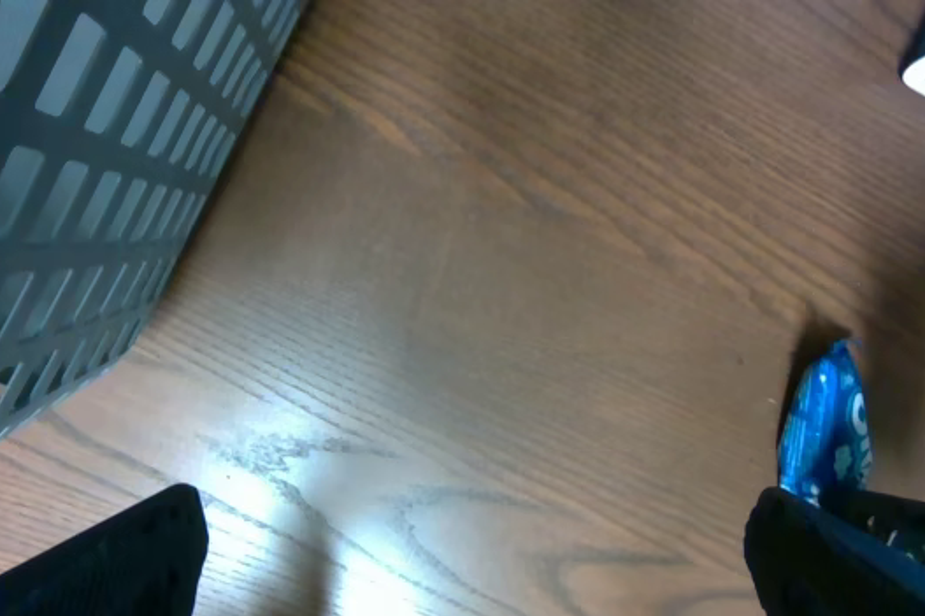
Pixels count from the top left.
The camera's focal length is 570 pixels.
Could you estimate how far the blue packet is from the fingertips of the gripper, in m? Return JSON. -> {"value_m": 0.380}
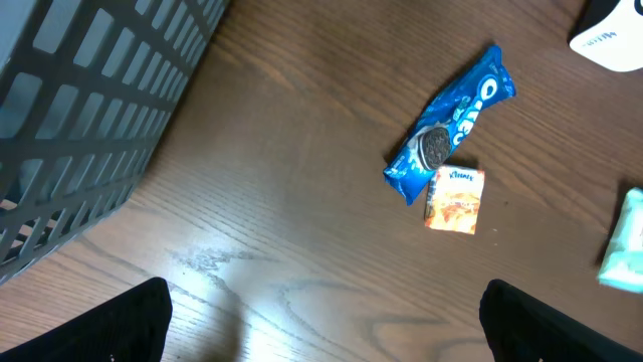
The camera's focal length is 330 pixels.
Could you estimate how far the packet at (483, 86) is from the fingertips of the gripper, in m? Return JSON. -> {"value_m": 0.323}
